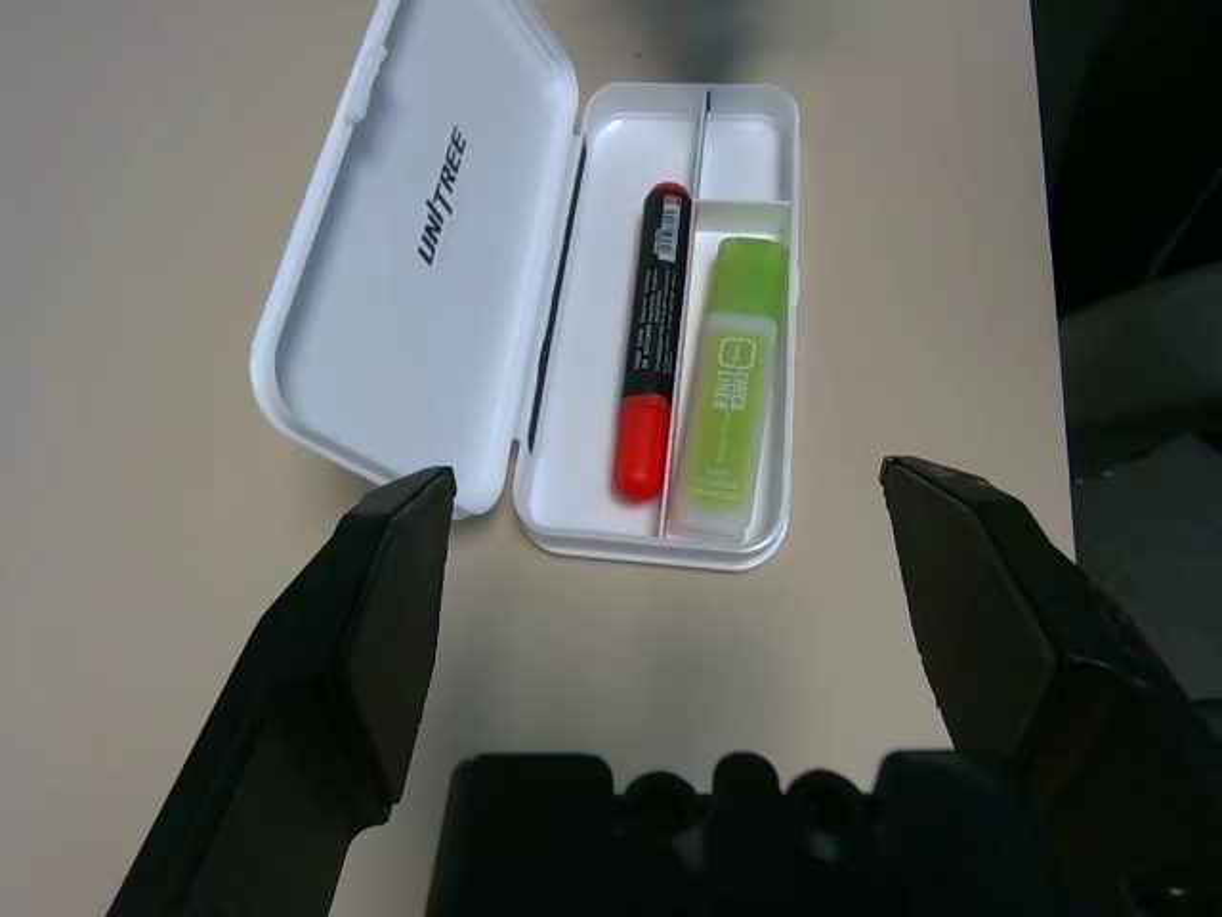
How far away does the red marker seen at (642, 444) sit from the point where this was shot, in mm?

about 243 millimetres

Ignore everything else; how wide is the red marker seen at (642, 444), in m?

about 0.016 metres

